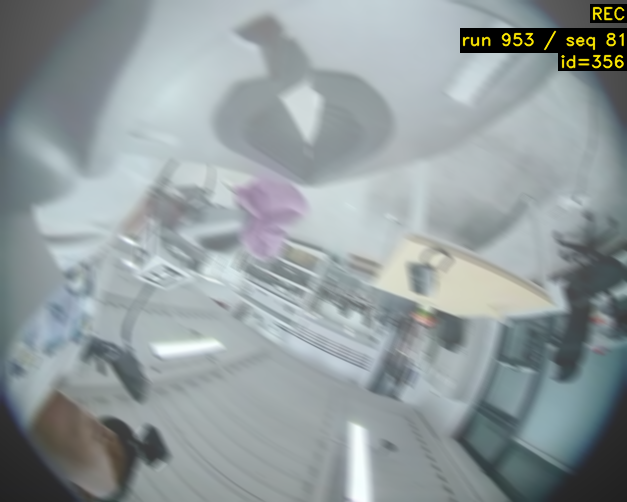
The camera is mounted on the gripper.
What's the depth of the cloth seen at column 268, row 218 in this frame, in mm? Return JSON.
{"estimate_mm": 163}
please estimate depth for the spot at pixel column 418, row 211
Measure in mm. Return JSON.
{"estimate_mm": 497}
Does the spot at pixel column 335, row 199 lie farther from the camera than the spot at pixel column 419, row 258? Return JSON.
{"estimate": true}
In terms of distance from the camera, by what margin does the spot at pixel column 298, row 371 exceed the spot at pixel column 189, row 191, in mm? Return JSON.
{"estimate_mm": 2482}
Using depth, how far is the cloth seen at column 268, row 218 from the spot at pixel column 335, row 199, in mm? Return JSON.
{"estimate_mm": 1502}
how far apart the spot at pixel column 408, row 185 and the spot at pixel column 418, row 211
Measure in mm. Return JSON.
{"estimate_mm": 696}
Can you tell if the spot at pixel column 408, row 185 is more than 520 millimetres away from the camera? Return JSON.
{"estimate": true}
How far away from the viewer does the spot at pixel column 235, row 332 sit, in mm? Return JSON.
{"estimate_mm": 3167}
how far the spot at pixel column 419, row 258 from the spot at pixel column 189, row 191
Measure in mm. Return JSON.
{"estimate_mm": 729}
